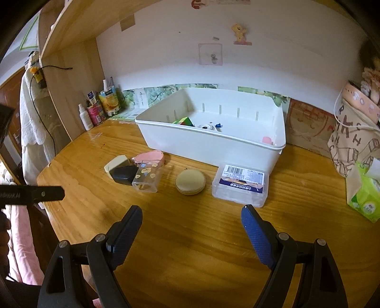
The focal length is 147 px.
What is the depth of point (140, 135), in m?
0.418
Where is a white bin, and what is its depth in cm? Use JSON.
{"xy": [209, 144], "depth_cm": 25.3}
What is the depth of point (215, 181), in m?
0.227
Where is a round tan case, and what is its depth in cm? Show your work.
Location: (190, 182)
Opposite edges: (174, 181), (206, 183)
Size in pixels = √((206 − 174)² + (183 − 181)²) = 32 px
Real size ≈ 5.4 cm
Depth = focal length × real size / size in pixels = 147 × 5.4 / 32 = 24.8 cm
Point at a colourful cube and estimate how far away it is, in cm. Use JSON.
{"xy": [184, 121], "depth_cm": 29.6}
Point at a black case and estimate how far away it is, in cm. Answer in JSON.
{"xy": [123, 174], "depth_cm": 27.3}
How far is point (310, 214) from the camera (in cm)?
18.8
